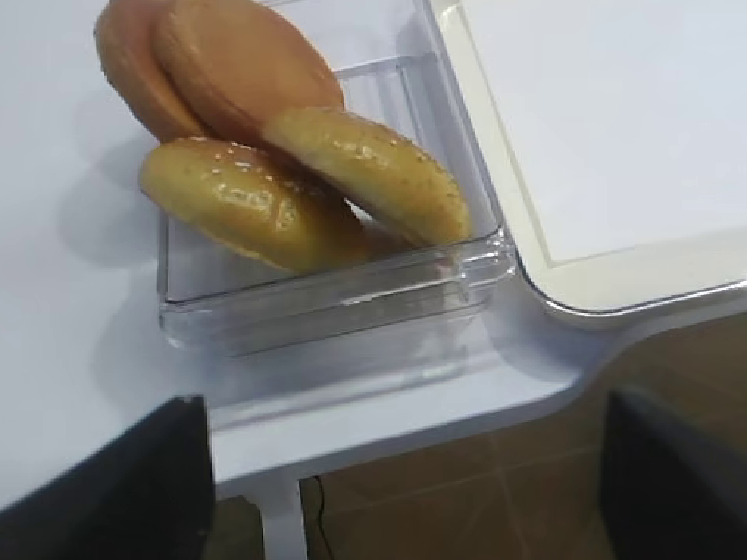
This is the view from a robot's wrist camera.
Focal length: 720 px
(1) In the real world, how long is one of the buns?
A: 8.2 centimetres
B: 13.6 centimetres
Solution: A
